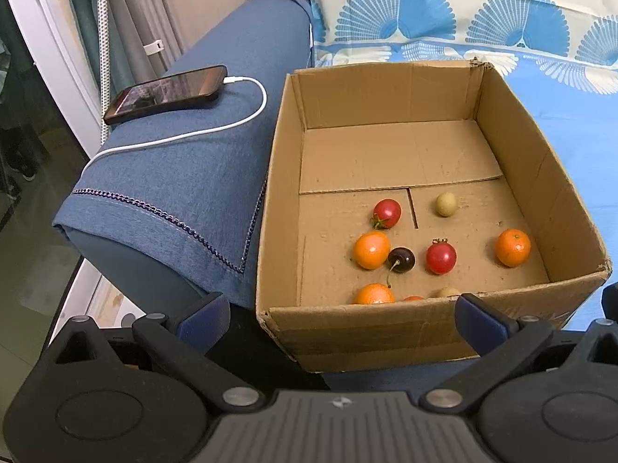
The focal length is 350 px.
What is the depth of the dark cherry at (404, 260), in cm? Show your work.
Real span ≈ 2.9 cm
Endpoints: (387, 260), (415, 260)
Span in the image = 415 − 387 = 28 px
Depth = focal length × real span / span in the image = 350 × 2.9 / 28 = 36.2 cm
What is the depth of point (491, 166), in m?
0.431
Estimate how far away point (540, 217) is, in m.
0.337
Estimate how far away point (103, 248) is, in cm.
26.1
